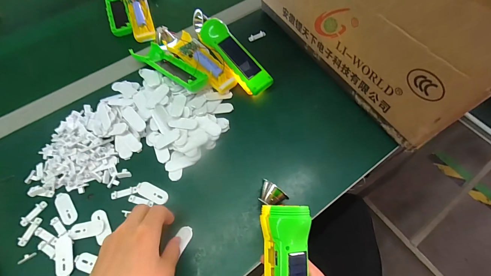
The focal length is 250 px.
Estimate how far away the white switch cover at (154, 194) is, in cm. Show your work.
Opposite edges: (137, 184), (167, 201)
True size ≈ 4.9 cm
Size in the image = sqrt((167 - 137)^2 + (201 - 184)^2) = 34 px
Distance from the camera = focal length * true size / size in the image = 250 * 4.9 / 34 = 36.0 cm
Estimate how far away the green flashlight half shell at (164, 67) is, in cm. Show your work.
Opposite edges: (128, 49), (198, 91)
True size ≈ 14.1 cm
Size in the image = sqrt((198 - 128)^2 + (91 - 49)^2) = 82 px
Distance from the camera = focal length * true size / size in the image = 250 * 14.1 / 82 = 43.0 cm
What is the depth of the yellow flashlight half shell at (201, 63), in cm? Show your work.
Opposite edges: (159, 26), (234, 86)
True size ≈ 17.3 cm
Size in the image = sqrt((234 - 159)^2 + (86 - 26)^2) = 96 px
Distance from the camera = focal length * true size / size in the image = 250 * 17.3 / 96 = 45.1 cm
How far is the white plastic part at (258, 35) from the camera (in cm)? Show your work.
Opposite edges: (248, 40), (265, 32)
True size ≈ 3.7 cm
Size in the image = sqrt((265 - 248)^2 + (40 - 32)^2) = 19 px
Distance from the camera = focal length * true size / size in the image = 250 * 3.7 / 19 = 48.7 cm
